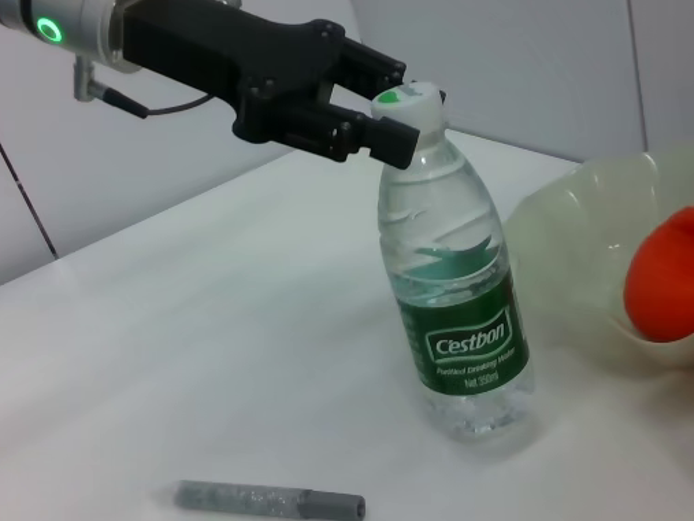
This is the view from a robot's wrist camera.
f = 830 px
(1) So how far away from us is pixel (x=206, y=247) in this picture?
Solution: Estimated at 30.5 inches.
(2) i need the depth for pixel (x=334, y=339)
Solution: Around 22.7 inches.
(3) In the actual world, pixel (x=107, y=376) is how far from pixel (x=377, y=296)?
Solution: They're about 8.2 inches apart.
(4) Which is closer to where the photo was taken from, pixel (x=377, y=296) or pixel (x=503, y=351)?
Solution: It's pixel (x=503, y=351).
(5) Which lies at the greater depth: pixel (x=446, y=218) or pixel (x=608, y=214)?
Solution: Looks like pixel (x=608, y=214).
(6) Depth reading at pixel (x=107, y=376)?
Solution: It's roughly 24.3 inches from the lens.
